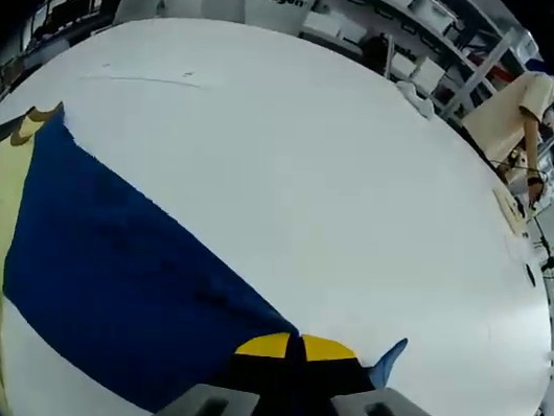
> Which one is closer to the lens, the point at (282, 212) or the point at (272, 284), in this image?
point at (272, 284)
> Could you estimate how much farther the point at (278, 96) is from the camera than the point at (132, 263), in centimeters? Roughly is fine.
16
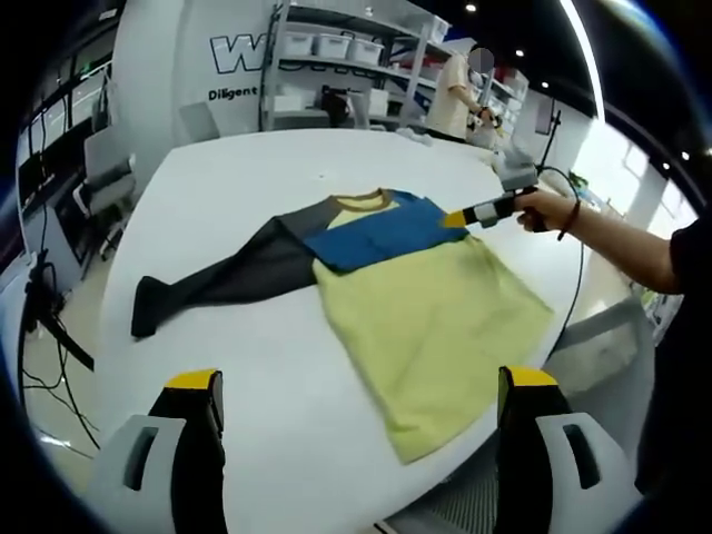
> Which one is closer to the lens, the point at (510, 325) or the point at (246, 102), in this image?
point at (510, 325)
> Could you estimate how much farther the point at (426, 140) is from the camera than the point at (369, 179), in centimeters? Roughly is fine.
52
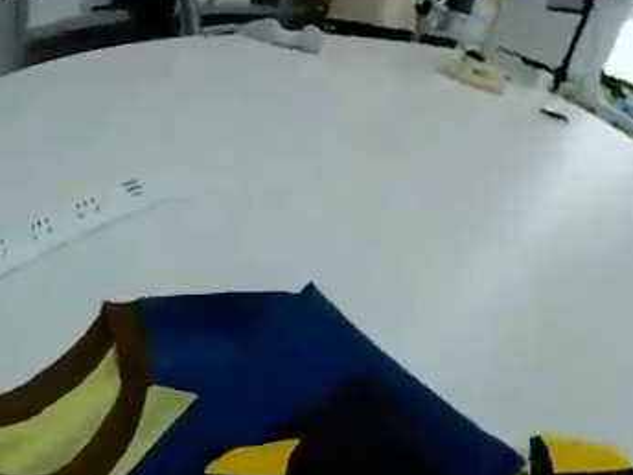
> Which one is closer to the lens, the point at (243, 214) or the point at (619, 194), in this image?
point at (243, 214)
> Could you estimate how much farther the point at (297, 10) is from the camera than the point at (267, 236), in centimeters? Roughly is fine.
182
